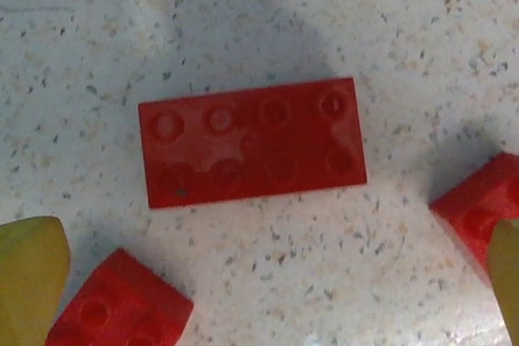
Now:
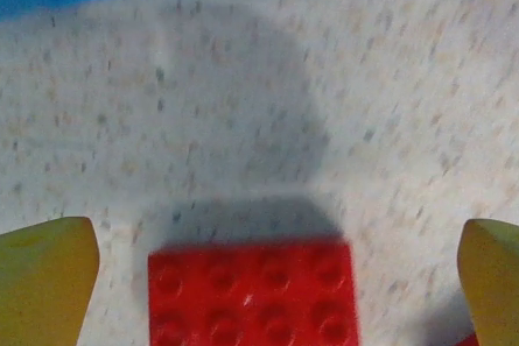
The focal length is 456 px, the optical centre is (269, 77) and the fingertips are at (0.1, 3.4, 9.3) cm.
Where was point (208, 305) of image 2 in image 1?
[206, 149]
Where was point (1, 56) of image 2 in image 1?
out of view
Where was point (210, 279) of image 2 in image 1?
[206, 125]
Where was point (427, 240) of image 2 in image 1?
[431, 80]
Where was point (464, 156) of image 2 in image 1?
out of view
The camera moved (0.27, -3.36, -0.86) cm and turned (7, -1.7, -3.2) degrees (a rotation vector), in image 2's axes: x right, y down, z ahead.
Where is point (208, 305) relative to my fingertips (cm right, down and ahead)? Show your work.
In image 1: (206, 149)
Lens distortion: small
With the camera's turn undone = (206, 149) rotated by (-7, 1.7, 3.2) degrees = (213, 204)
Parallax in y = 204 - 305 = -101 px
Pixels from centre = 204 - 77 = 127 px
Depth = (focal length × move down - pixels from centre × move ahead) / parallax = (456 × (-3.36) - 127 × (-0.86)) / (-101) = (-1532.16 - (-109.22)) / (-101) = -1422.94 / (-101) = 14.1 cm
Right of the camera = (x - centre x) × depth / focal length = (208 - 269) × 14.1 / 456 = -1.9 cm
Down from the camera = (y - centre y) × depth / focal length = (305 - 77) × 14.1 / 456 = 7.0 cm
Offset = (right, down, depth) - fingertips = (-1.9, 7.0, 14.1) - (0.1, 3.4, 9.3) = (-2.0, 3.6, 4.8) cm
Is that point where the fingertips would close? no
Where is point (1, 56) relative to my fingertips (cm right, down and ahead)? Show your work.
In image 1: out of view, so can't triangulate
Depth by eye ≈ 17.4 cm
Right of the camera = (x - centre x) × depth / focal length = (1 - 269) × 17.4 / 456 = -10.2 cm
Down from the camera = (y - centre y) × depth / focal length = (56 - 77) × 17.4 / 456 = -0.8 cm
Offset = (right, down, depth) - fingertips = (-10.2, -0.8, 17.4) - (0.1, 3.4, 9.3) = (-10.3, -4.2, 8.1) cm
Is that point where the fingertips would close? no
